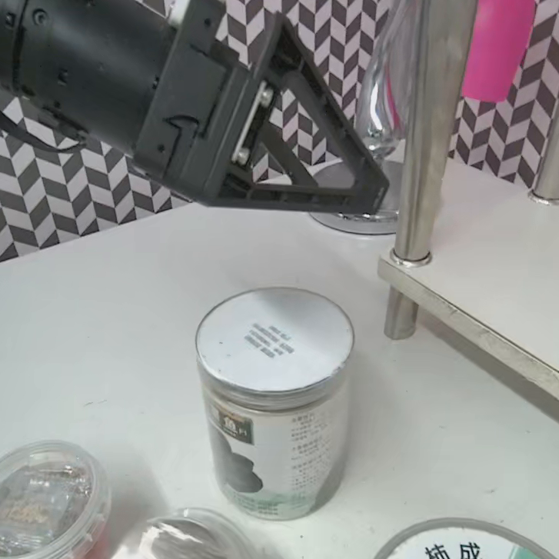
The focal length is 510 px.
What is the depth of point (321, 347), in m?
0.26
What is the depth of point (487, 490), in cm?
30.2
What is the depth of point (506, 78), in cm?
48.1
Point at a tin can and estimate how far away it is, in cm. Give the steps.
Position in the image: (273, 344)
Endpoints: (204, 403), (348, 403)
Size in pixels = 348 - 204 = 144 px
Real size ≈ 7.3 cm
Distance from the camera = focal length × real size / size in pixels = 510 × 7.3 / 144 = 25.9 cm
